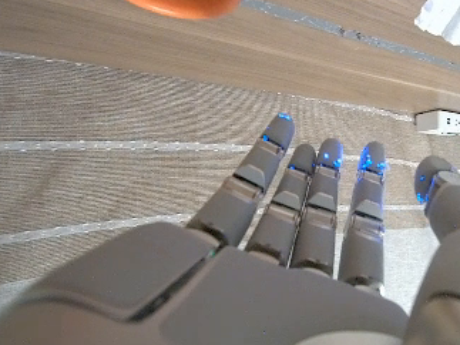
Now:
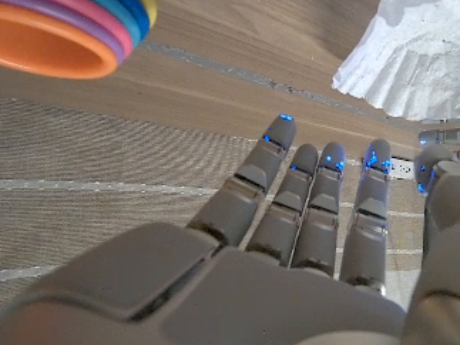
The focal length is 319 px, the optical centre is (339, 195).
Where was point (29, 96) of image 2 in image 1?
[118, 62]
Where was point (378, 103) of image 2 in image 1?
[455, 39]
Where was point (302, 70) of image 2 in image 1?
[374, 12]
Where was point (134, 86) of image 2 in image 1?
[210, 44]
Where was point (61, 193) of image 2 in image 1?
[149, 152]
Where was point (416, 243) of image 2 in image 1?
out of view
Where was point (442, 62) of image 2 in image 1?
out of view
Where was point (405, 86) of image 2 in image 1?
out of view
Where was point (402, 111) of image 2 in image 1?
out of view
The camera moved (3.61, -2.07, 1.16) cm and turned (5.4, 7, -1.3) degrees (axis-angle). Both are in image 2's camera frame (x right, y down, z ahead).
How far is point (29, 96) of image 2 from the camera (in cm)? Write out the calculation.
In image 1: (118, 62)
Lens distortion: small, but non-square pixels can throw off triangulation
Depth ≈ 39.4 cm
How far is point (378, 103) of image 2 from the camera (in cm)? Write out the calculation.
In image 1: (455, 39)
Lens distortion: small, but non-square pixels can throw off triangulation
Depth ≈ 30.0 cm
